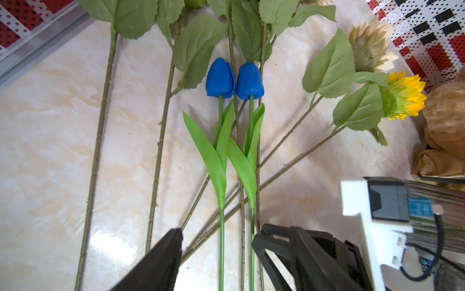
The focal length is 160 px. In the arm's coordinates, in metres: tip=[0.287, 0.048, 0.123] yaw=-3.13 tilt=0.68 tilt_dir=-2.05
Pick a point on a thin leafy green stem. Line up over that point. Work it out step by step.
Thin leafy green stem: pixel (84, 246)
Spot straight below the gripper: (201, 198)
Offset right in the image ~ -0.111 m
Offset up in the image ~ -0.035 m
Image right, in the arm's axes = (cos(yaw), sin(yaw)) = (cos(-3.13), sin(-3.13)) = (-1.000, -0.012)
Image up, in the arm's axes = (-sin(yaw), cos(yaw)) = (0.012, -1.000)
Move = offset right * image right + offset up * image up = -0.111 * (-1.000, -0.012) + (-0.035) * (0.012, -1.000) = (0.111, 0.036) m
Goal = tip + move = (0.287, 0.048) + (0.111, 0.036) = (0.398, 0.084) m
Length of the move = sqrt(0.111**2 + 0.036**2) = 0.117 m
Lined up already (within 0.02 m)? 0.117 >= 0.02, so no
